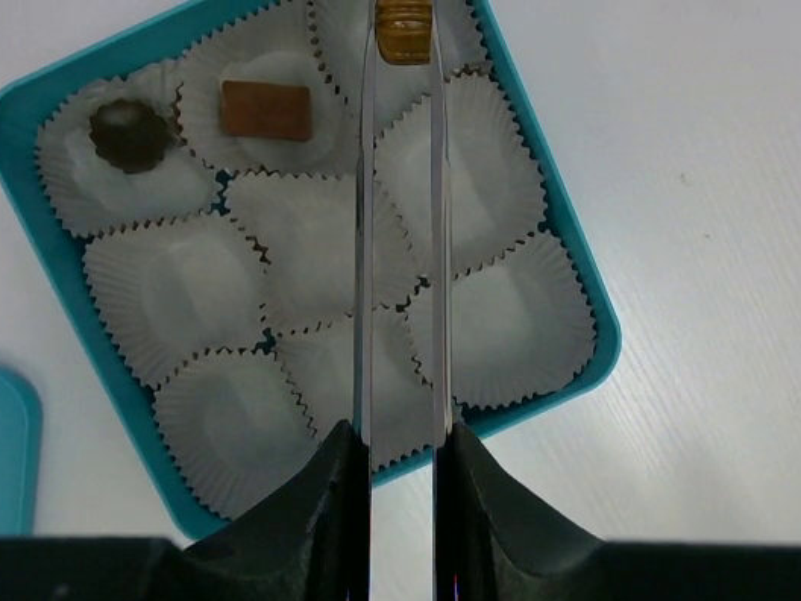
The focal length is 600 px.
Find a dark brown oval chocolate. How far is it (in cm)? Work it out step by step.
Pixel: (132, 137)
Edges: (106, 160), (153, 108)
Apparent span = sqrt((153 - 106)^2 + (160 - 108)^2) = 70 px
True span: about 2.8 cm
Depth = focal length * true span / apparent span = 600 * 2.8 / 70 = 24.0 cm
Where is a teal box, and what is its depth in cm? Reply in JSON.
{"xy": [25, 105], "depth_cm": 21.3}
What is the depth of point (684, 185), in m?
0.27
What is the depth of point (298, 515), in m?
0.09
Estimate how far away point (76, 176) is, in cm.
25.0
